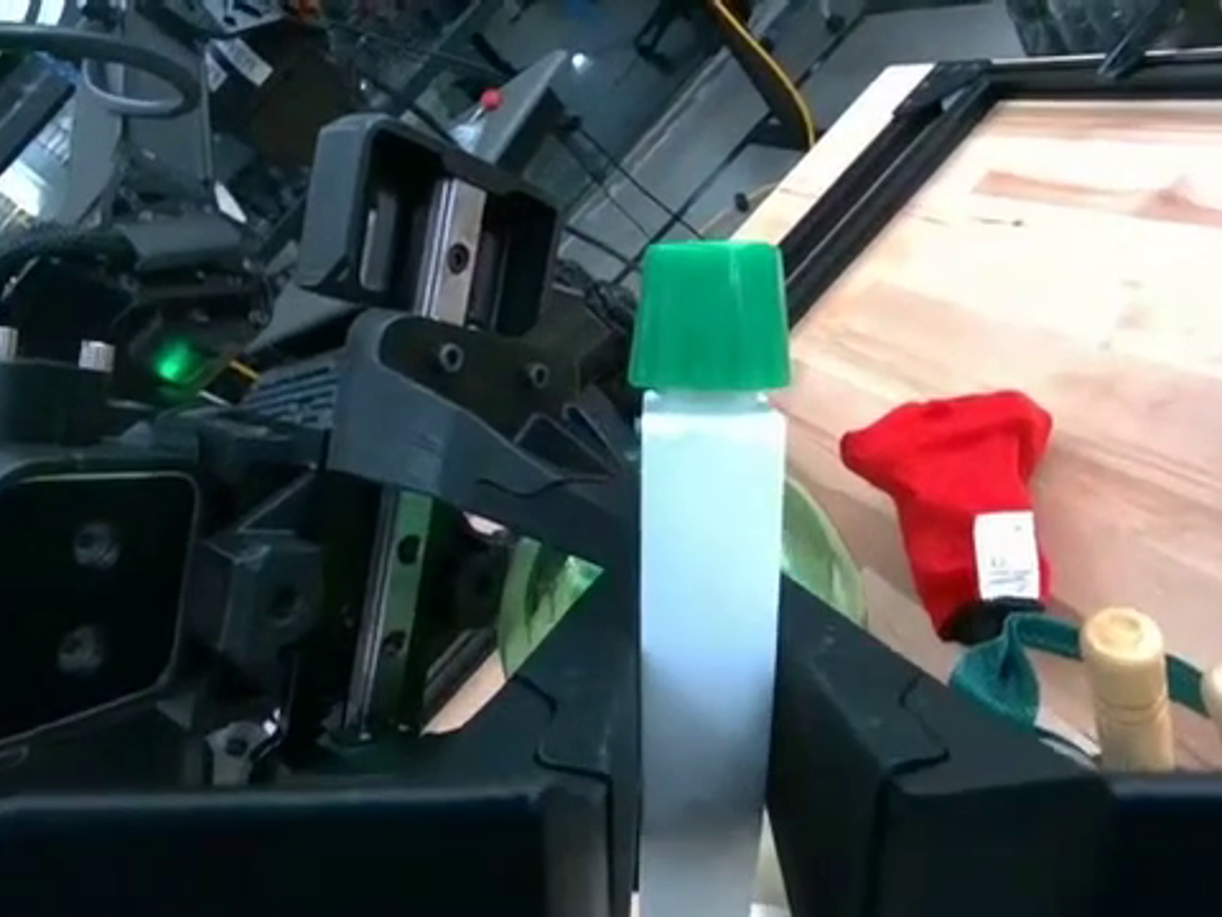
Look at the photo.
From the camera's viewpoint, on which side of the green nozzle cap located at (711, 322) is the red glove located at (948, 454) not located: right or left? Answer: left
If the arms must not cross, with one working from the image's left and the other from its right, which object goes to the left arm, the red glove located at (948, 454) or the green nozzle cap located at (711, 322)? Answer: the green nozzle cap
